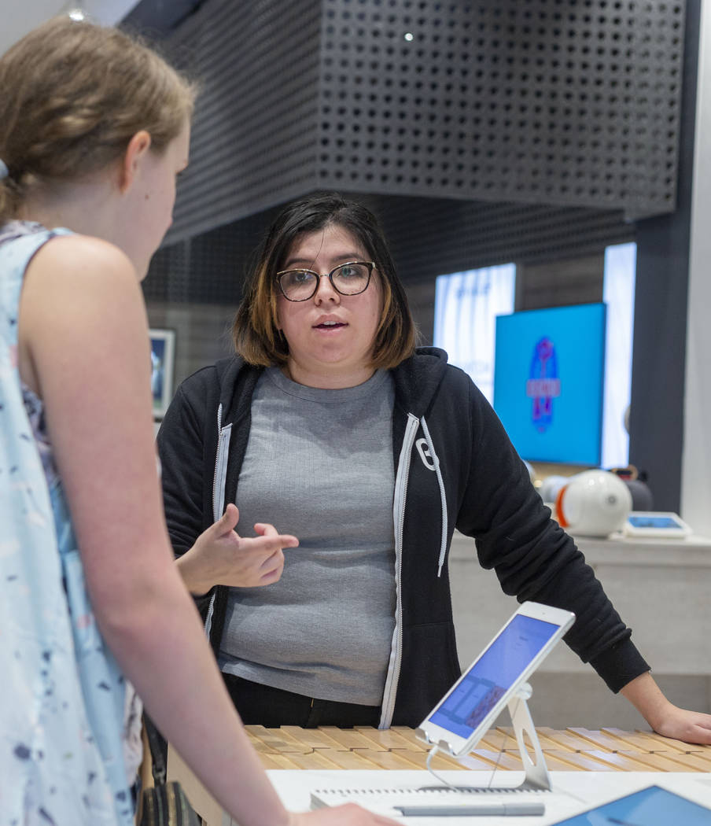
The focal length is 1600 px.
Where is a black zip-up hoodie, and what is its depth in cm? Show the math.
Location: (425, 519)
Edge pixels: (167, 411), (646, 665)
Size in pixels = sqrt((646 - 167)^2 + (665 - 411)^2) = 542 px
Real size ≈ 78.3 cm
Distance = focal length * real size / size in pixels = 1600 * 78.3 / 542 = 231.1 cm
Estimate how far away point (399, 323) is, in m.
2.38
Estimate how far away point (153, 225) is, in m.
1.57
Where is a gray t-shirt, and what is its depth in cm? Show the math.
Location: (335, 533)
Edge pixels: (313, 695), (326, 390)
Size in pixels = sqrt((326 - 313)^2 + (695 - 390)^2) = 305 px
Real size ≈ 42.9 cm
Distance = focal length * real size / size in pixels = 1600 * 42.9 / 305 = 225.0 cm
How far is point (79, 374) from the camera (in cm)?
145.3
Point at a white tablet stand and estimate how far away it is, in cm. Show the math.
Location: (519, 728)
Edge pixels: (458, 790), (534, 731)
Size in pixels = sqrt((534 - 458)^2 + (790 - 731)^2) = 96 px
Real size ≈ 11.3 cm
Distance = focal length * real size / size in pixels = 1600 * 11.3 / 96 = 188.3 cm
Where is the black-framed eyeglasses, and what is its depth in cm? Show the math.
Location: (337, 278)
Edge pixels: (279, 286), (371, 274)
Size in pixels = sqrt((371 - 279)^2 + (286 - 274)^2) = 93 px
Real size ≈ 13.7 cm
Distance = focal length * real size / size in pixels = 1600 * 13.7 / 93 = 235.7 cm
